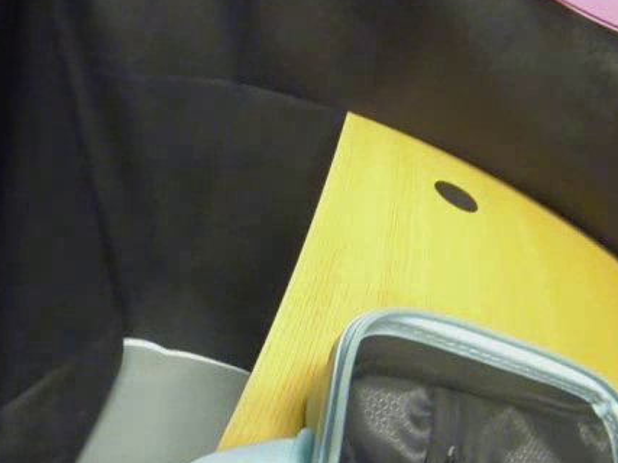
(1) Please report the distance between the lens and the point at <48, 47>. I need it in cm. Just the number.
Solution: 45
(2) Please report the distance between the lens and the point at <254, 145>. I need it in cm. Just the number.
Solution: 64
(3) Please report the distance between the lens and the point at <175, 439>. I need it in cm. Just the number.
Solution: 84
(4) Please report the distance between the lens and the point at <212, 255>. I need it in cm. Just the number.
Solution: 78
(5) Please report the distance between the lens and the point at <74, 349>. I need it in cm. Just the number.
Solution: 71
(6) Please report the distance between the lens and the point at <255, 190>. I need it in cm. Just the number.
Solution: 69
